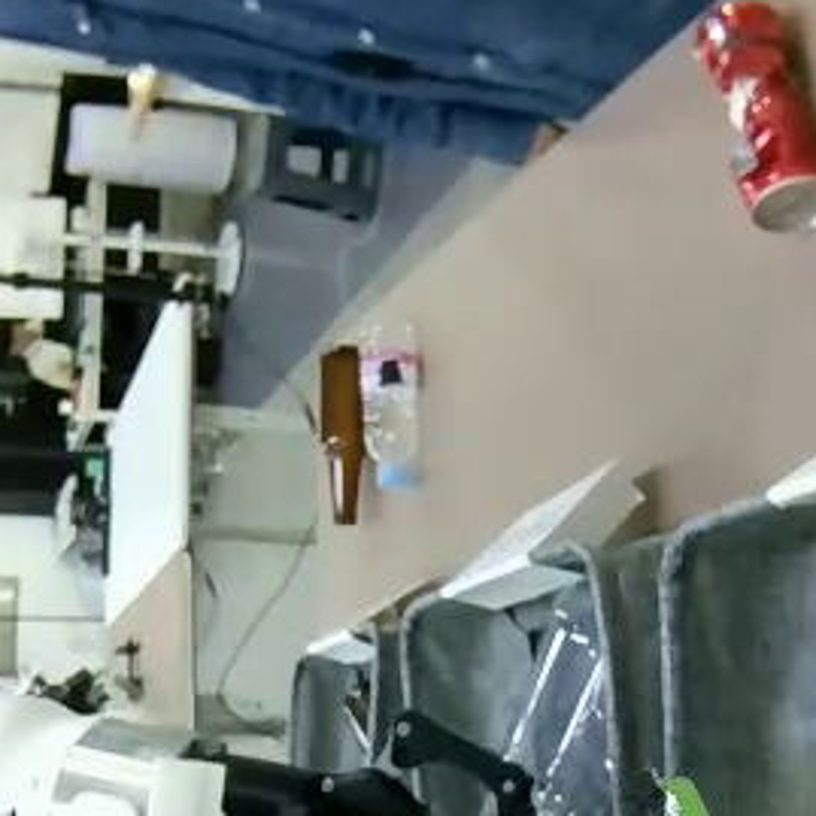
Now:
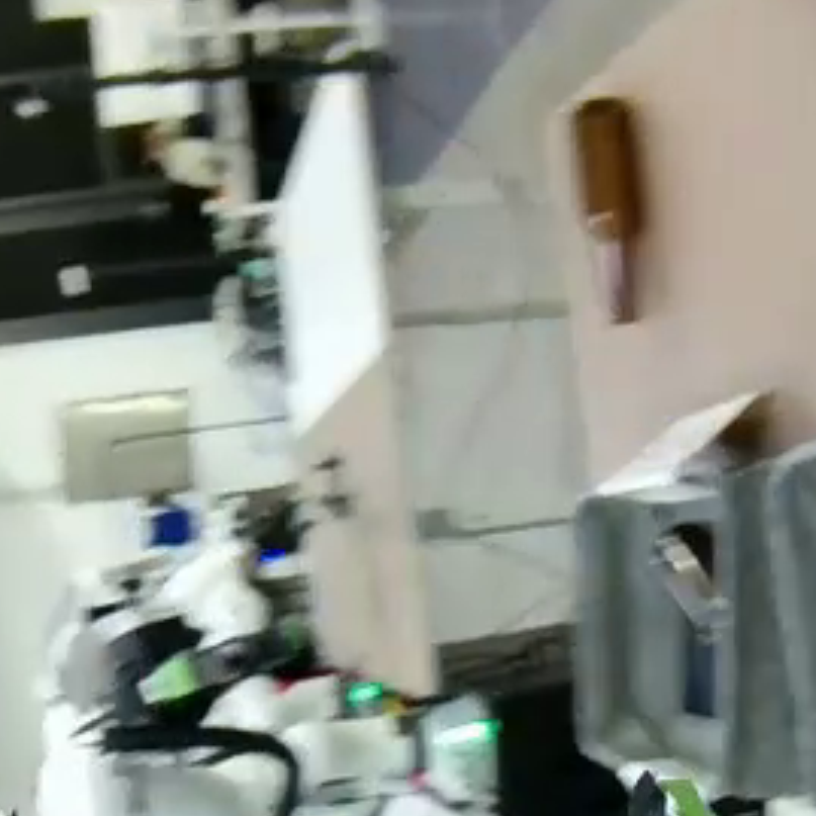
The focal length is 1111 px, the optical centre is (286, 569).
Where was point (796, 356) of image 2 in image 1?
[457, 550]
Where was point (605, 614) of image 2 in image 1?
[310, 757]
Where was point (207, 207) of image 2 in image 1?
[63, 409]
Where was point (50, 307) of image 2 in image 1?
out of view
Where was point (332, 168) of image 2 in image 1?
[163, 382]
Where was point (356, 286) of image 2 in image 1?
[169, 489]
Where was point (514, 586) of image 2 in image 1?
hidden
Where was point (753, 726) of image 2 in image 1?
out of view
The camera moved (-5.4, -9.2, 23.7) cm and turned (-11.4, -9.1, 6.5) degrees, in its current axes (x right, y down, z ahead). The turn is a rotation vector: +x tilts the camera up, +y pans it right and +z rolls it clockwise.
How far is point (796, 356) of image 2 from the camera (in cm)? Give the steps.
Match in image 1: (457, 550)
Lens distortion: too large to triangulate
Depth by eye ≈ 69.7 cm
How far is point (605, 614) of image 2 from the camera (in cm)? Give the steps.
Match in image 1: (310, 757)
Lens distortion: too large to triangulate
Depth by eye ≈ 93.1 cm
